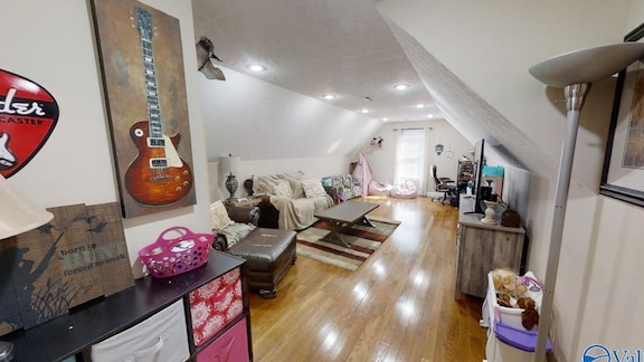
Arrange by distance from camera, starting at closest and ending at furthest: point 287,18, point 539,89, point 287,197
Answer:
point 539,89
point 287,18
point 287,197

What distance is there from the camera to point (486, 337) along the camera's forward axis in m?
1.68

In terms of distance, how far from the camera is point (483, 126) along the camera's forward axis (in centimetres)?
200

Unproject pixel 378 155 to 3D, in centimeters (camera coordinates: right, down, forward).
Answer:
(186, -82, 726)

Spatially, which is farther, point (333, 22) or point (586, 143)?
point (333, 22)

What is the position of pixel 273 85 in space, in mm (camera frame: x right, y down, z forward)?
(-630, -1279, 3097)

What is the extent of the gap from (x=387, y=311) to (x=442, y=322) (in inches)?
17.5

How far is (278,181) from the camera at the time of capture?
14.8ft

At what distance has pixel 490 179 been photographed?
132 inches

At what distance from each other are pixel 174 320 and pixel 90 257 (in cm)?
36

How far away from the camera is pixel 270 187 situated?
14.1ft

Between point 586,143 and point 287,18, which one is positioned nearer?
point 586,143

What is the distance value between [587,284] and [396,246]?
237 cm

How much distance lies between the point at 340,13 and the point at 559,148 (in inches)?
57.3

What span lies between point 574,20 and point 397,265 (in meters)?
2.53

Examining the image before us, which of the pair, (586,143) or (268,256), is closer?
(586,143)

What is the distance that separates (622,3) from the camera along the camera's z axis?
34.0 inches

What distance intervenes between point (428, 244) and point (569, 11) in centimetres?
298

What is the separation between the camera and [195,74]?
1.15 meters

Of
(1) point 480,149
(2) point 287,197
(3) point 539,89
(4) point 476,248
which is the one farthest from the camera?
(2) point 287,197

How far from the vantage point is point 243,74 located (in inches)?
107

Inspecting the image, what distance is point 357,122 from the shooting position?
5586 millimetres

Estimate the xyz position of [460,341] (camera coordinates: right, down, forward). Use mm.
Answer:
(1044, 1201, 1653)
